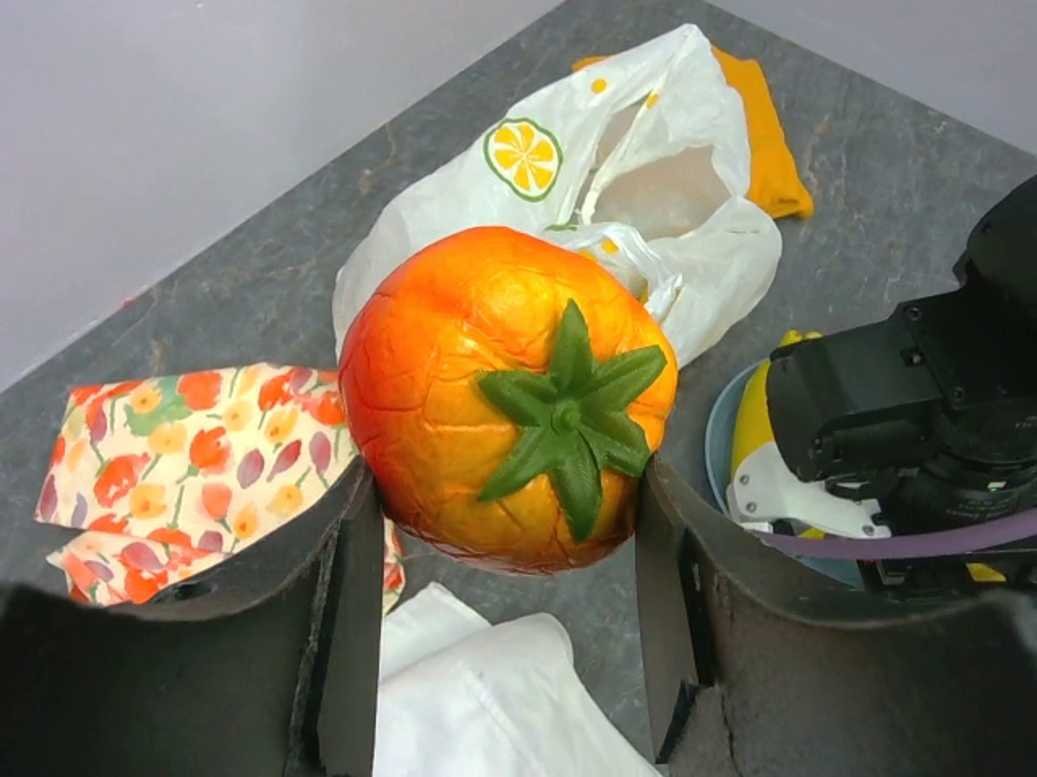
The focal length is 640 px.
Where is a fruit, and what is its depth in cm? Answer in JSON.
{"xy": [451, 381], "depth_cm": 11.8}
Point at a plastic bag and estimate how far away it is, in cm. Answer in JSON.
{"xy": [621, 162], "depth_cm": 50.1}
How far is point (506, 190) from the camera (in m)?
0.441
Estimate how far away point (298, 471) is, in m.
0.500
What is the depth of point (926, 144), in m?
0.673
